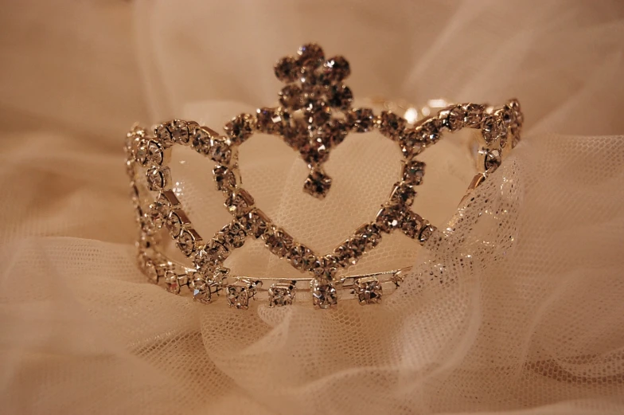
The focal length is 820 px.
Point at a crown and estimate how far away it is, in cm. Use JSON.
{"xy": [313, 139], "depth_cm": 13.0}
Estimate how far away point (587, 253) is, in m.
0.134
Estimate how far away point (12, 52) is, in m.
0.176
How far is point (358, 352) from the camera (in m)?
0.132
